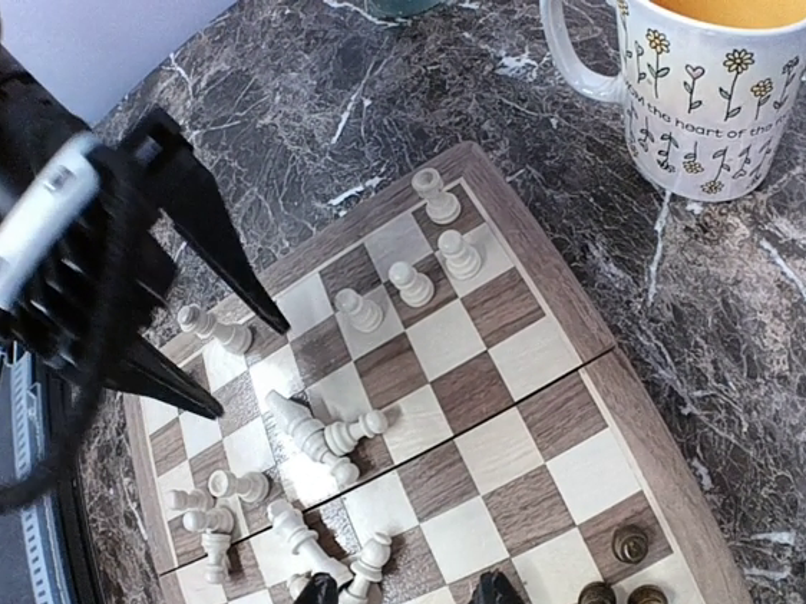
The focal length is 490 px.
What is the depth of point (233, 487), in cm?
21.8
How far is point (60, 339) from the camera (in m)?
0.082
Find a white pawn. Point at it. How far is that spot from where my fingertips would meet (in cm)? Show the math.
Where the fingertips would meet: pixel (407, 595), depth ≈ 9.4 cm
White pawn: pixel (416, 290), depth ≈ 23.2 cm
Forward = object depth - fingertip depth = 23.2 - 9.4 = 13.8 cm
Right of the fingertips ≈ 0.5 cm
Down from the fingertips ≈ -7.8 cm
Total distance = √(forward² + right² + down²) = √(13.8² + 0.5² + (-7.8)²) = 15.9 cm
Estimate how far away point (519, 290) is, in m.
0.221
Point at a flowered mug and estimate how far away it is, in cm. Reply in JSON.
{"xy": [707, 82], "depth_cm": 14.4}
